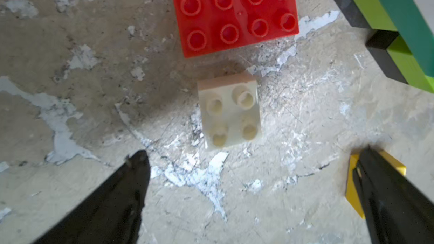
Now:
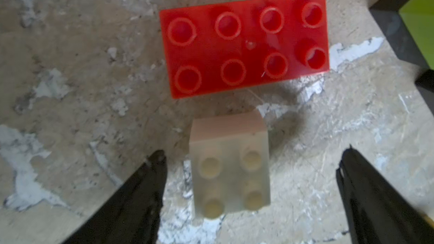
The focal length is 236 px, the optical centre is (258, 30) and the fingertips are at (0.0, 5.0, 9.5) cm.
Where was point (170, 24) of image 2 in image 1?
[182, 0]
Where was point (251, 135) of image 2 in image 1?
[245, 83]
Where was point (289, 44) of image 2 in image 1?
[269, 13]
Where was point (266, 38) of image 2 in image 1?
[251, 8]
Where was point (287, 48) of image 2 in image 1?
[267, 16]
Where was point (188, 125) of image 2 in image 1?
[194, 86]
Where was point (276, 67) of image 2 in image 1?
[260, 29]
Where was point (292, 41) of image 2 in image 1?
[270, 10]
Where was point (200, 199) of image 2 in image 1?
[209, 131]
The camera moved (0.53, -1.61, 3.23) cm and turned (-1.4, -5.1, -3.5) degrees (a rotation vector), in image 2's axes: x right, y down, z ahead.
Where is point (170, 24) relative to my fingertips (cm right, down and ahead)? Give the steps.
Match in image 1: (182, 0)
Lens distortion: small
Without the rotation = (182, 0) rotated by (1.4, 5.1, 3.5) degrees = (206, -9)
Shift in x = 206 - 170 = 36 px
Pixels from centre = 206 - 258 = -52 px
Depth = (focal length × move right - pixels from centre × move ahead) / shift = (236 × 0.53 - (-52) × 3.23) / 36 = (125.08 - (-167.96)) / 36 = 293.04 / 36 = 8.1 cm
Right of the camera = (x - centre x) × depth / focal length = (170 - 258) × 8.1 / 236 = -3.0 cm
Down from the camera = (y - centre y) × depth / focal length = (24 - 30) × 8.1 / 236 = -0.2 cm
From the fingertips = (right, down, depth) - fingertips = (-3.0, -0.2, 8.1) - (0.0, 5.0, 9.5) = (-3.0, -5.2, -1.4) cm
Between the fingers? no
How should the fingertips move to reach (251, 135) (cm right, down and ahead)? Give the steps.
Match in image 1: (245, 83)
Lens distortion: small
Without the rotation = (245, 83) rotated by (1.4, 5.1, 3.5) degrees = (263, 77)
Shift in y = 77 - 135 = -58 px
Pixels from centre = 77 - 30 = 47 px
Depth = (focal length × move down - pixels from centre × move ahead) / shift = (236 × (-1.61) - 47 × 3.23) / (-58) = (-379.96 - 151.81) / (-58) = -531.77 / (-58) = 9.2 cm
Right of the camera ≈ -0.3 cm
Down from the camera ≈ 3.8 cm
From the fingertips = (right, down, depth) - fingertips = (-0.3, 3.8, 9.2) - (0.0, 5.0, 9.5) = (-0.3, -1.2, -0.3) cm
Between the fingers? maybe
